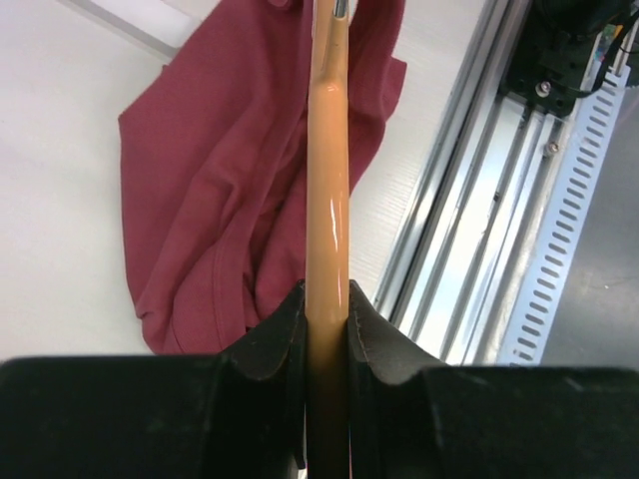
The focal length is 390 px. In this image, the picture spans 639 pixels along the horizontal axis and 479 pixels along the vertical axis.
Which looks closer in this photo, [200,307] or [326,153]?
[326,153]

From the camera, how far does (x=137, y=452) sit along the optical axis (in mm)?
30

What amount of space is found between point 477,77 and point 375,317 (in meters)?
0.325

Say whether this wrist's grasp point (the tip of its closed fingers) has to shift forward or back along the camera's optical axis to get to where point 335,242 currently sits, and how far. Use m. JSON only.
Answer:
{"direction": "back", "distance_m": 0.045}

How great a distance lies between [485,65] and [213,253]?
0.296 m

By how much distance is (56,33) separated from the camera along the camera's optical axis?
0.980ft

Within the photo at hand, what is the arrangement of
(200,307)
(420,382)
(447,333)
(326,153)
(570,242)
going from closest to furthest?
(420,382), (326,153), (200,307), (447,333), (570,242)

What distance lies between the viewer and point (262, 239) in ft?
0.902

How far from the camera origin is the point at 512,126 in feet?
1.152

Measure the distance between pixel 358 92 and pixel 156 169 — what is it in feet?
0.497

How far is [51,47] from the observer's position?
29.7 cm

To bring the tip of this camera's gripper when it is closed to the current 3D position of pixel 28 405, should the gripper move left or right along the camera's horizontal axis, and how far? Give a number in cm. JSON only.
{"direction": "left", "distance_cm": 2.6}

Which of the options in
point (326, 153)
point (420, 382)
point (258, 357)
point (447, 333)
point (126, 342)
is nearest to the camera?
point (420, 382)

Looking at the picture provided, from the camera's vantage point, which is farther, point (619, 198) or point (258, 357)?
point (619, 198)

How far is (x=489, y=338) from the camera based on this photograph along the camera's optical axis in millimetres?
328

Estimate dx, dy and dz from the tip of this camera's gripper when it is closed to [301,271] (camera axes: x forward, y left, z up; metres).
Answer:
(0.121, 0.017, -0.003)

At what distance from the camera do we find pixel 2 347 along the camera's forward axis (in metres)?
0.274

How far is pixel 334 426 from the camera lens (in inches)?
3.74

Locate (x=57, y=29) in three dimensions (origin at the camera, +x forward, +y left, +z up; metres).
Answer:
(0.299, 0.207, 0.163)

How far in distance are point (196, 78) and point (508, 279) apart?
0.294 metres

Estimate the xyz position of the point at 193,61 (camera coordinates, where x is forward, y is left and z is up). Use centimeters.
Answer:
(25.8, 8.8, 11.9)

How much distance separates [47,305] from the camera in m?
0.281

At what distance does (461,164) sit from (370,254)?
11.5cm

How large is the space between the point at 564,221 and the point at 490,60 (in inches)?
6.34

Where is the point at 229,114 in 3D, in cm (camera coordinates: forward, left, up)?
(26.2, 6.4, 8.5)

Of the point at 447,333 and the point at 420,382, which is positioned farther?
the point at 447,333

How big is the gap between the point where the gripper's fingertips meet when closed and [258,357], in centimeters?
7.3
